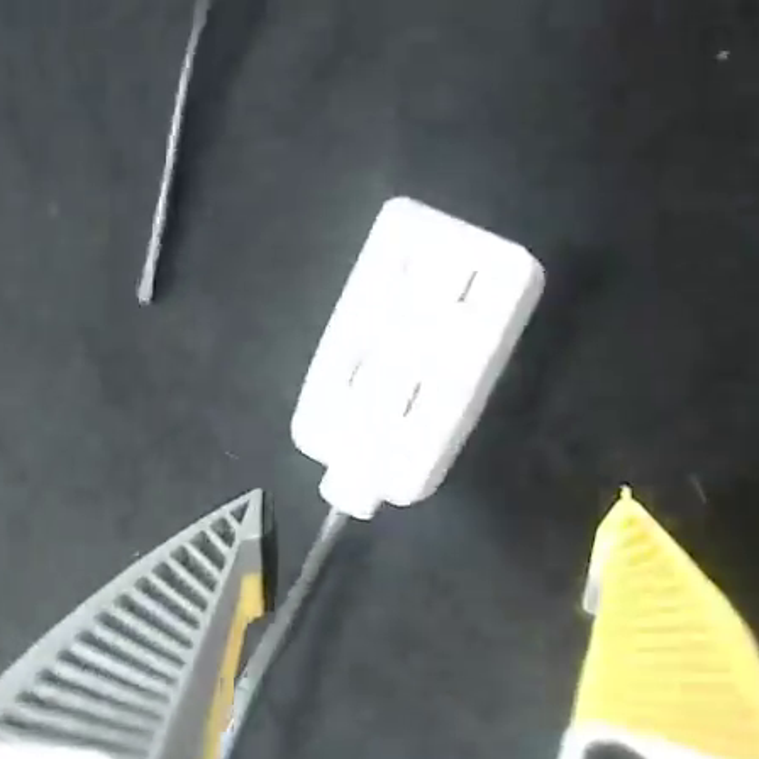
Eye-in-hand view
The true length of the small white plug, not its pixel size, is 2.2 inches.
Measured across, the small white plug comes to 1.3 inches.
